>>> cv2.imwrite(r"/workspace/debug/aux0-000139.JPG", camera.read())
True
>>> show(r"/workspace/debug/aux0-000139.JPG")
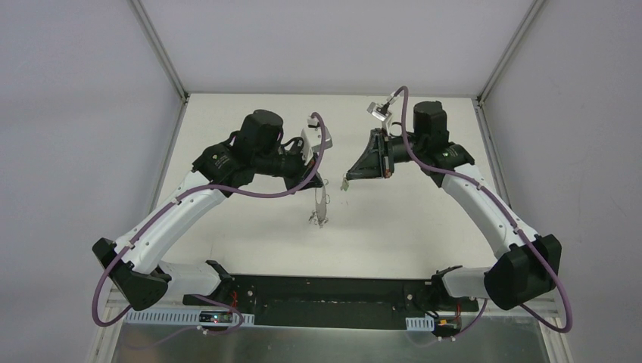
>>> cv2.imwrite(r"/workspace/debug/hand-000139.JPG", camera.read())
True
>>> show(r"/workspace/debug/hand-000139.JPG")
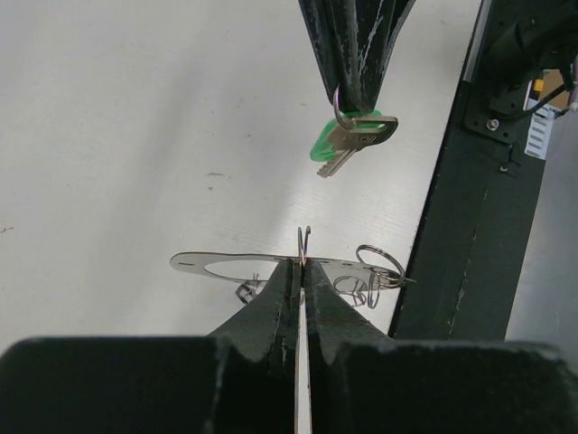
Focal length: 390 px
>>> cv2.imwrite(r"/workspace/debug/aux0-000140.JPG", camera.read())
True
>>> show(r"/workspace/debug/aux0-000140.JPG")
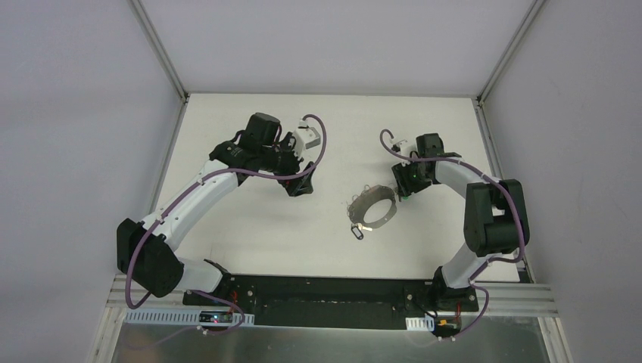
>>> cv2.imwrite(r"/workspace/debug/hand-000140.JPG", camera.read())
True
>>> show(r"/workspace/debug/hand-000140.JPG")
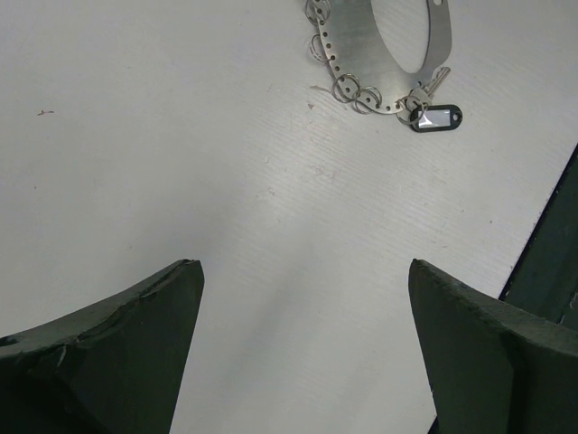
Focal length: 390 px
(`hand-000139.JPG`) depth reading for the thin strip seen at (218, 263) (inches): 16.5
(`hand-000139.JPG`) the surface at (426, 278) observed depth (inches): 17.1
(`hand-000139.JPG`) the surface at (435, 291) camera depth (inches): 17.0
